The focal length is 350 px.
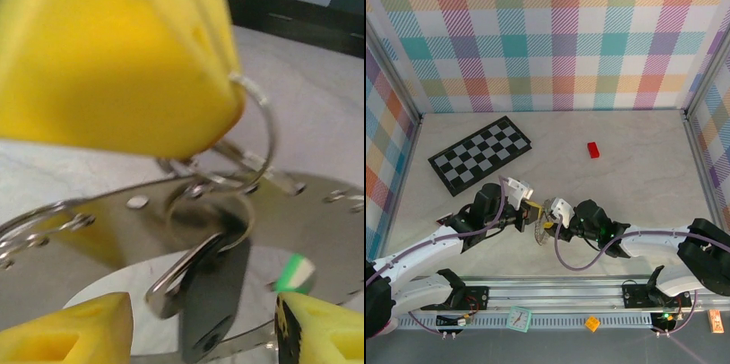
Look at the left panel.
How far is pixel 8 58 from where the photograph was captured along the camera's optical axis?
41mm

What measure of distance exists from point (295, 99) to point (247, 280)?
6.66 inches

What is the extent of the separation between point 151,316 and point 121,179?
0.317 ft

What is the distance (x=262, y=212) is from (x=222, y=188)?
15mm

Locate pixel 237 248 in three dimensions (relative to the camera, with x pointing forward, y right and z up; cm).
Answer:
(10.0, 1.6, -1.9)

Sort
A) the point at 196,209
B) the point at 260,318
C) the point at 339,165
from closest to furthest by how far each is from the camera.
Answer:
the point at 196,209, the point at 260,318, the point at 339,165

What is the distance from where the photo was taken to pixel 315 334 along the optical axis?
67 mm

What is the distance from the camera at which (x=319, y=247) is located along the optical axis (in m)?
0.105

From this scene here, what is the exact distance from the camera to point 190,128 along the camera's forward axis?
0.056 metres

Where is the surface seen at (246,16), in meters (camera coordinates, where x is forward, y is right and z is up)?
(0.354, 0.066, 0.169)

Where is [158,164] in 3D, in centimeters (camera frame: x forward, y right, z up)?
(24.5, -1.6, 1.2)

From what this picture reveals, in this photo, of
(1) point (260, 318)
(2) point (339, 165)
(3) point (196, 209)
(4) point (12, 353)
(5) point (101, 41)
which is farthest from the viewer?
(2) point (339, 165)

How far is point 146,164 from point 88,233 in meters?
0.167

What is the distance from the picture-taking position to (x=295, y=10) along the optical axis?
326 millimetres

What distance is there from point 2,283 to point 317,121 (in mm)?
255

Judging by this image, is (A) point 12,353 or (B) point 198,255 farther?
(B) point 198,255

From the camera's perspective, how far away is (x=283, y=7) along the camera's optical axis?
0.330m

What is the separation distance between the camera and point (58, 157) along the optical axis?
0.257 metres

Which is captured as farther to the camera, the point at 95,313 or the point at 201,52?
the point at 95,313

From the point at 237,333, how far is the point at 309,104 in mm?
198

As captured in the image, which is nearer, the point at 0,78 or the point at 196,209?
the point at 0,78

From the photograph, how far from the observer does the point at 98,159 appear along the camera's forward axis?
0.256m

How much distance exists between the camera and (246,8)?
13.67 inches
